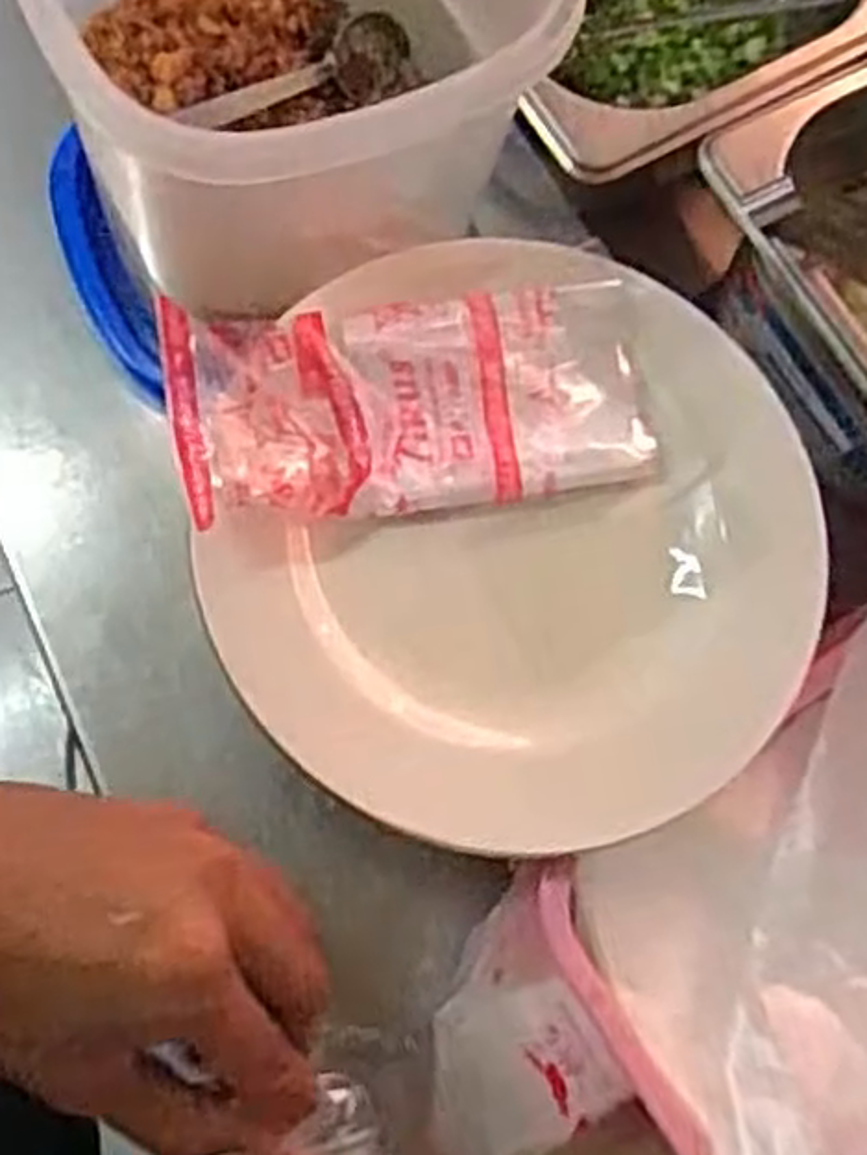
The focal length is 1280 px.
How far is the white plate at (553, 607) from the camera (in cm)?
40.8
